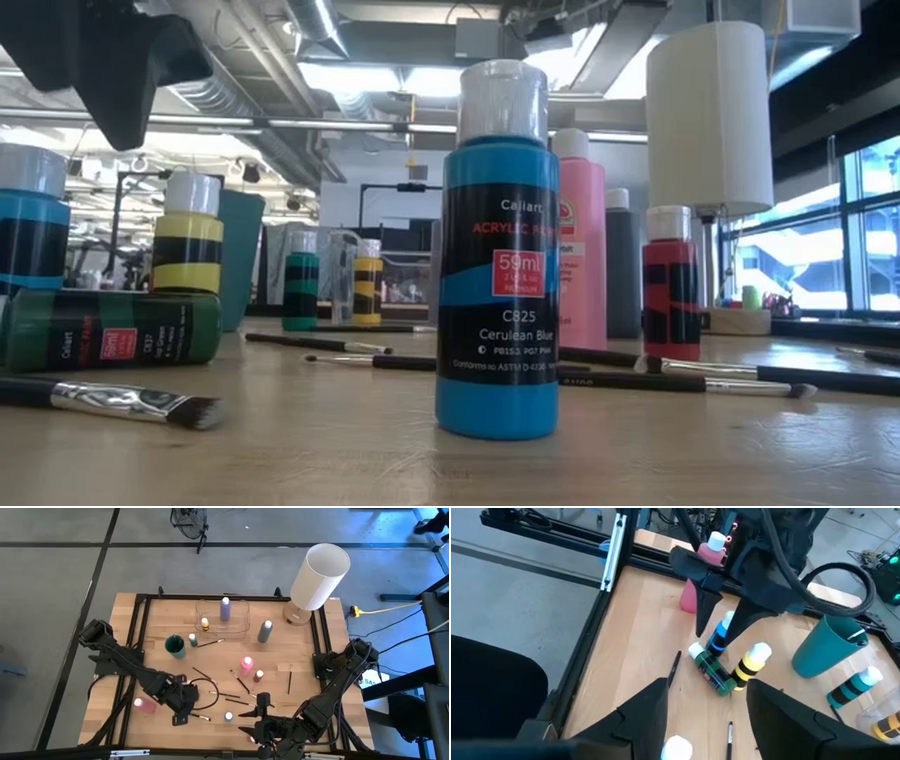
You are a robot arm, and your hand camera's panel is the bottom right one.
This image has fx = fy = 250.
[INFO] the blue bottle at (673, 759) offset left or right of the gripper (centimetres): left 2.4
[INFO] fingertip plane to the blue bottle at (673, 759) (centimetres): 9.0
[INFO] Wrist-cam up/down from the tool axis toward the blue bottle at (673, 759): down
